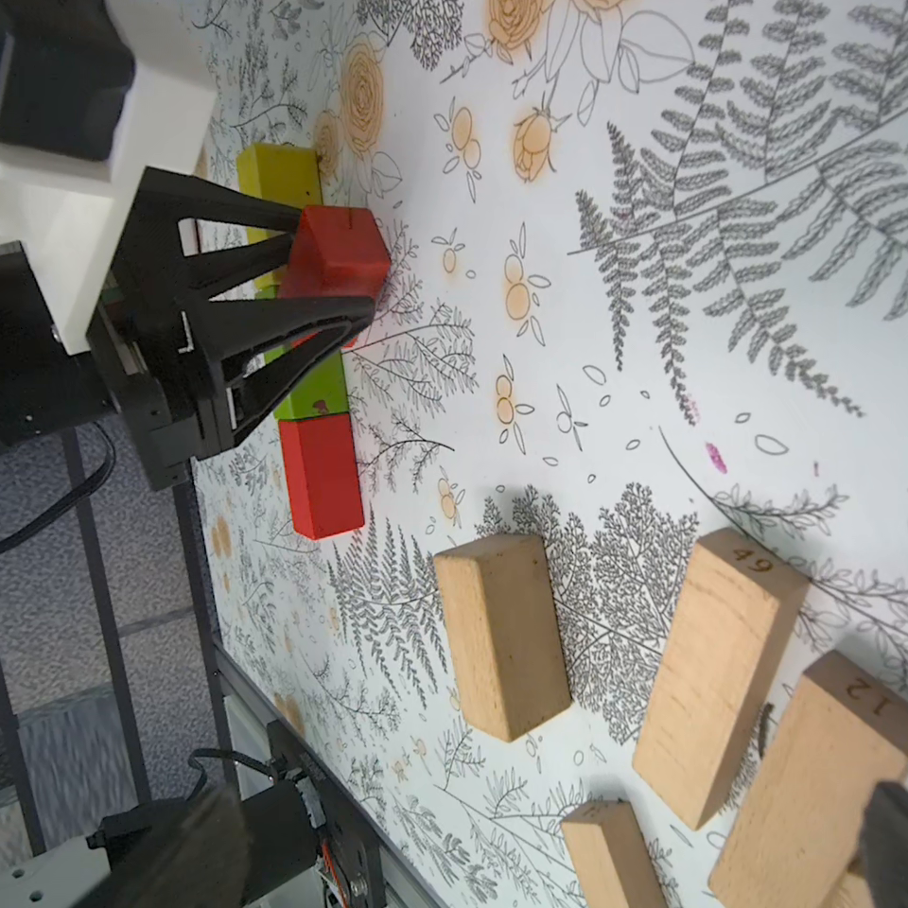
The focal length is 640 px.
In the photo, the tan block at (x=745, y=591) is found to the right of the gripper.
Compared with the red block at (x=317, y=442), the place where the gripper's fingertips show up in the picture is lower.
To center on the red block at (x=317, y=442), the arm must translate left.
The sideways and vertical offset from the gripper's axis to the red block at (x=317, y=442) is 117mm to the left and 50mm down.
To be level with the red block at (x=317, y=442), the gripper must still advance 227mm.
